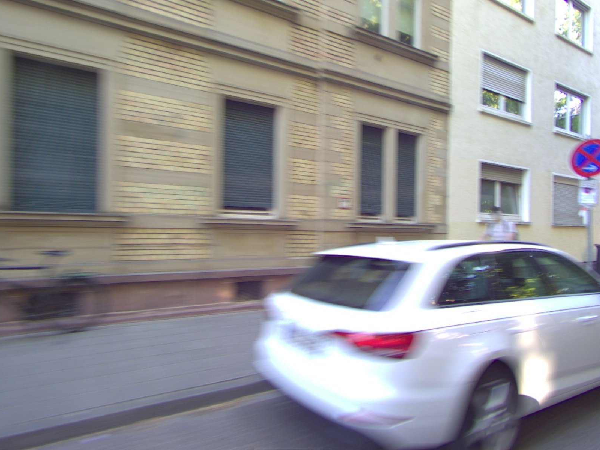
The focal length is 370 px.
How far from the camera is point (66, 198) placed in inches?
196

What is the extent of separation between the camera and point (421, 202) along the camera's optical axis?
8332 mm

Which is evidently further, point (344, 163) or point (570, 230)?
point (570, 230)

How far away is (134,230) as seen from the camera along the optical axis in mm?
5290

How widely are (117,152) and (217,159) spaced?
1507 mm

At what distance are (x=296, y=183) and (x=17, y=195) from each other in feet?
13.6

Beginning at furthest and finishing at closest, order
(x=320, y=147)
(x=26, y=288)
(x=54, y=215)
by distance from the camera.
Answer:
(x=320, y=147), (x=54, y=215), (x=26, y=288)

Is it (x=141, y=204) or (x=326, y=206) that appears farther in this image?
(x=326, y=206)

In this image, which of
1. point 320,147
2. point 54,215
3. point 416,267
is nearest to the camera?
point 416,267

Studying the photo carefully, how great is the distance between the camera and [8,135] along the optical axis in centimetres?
463

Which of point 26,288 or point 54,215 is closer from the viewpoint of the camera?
point 26,288

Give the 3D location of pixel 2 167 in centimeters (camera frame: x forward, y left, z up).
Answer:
(459, 375, 70)

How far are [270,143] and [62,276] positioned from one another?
3760 millimetres

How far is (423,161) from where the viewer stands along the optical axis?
27.4 feet

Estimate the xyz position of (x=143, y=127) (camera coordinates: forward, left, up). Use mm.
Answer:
(5382, 2291, 1375)

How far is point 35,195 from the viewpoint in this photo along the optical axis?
4.82 meters

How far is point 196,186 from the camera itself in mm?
5754

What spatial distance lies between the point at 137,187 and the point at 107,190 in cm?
39

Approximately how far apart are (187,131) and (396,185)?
4.62m

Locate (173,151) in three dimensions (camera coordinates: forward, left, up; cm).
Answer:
(559, 193, 108)

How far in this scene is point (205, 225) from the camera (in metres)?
5.81

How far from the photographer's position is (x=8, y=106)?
4.65m

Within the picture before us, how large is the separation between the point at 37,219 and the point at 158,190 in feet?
5.10
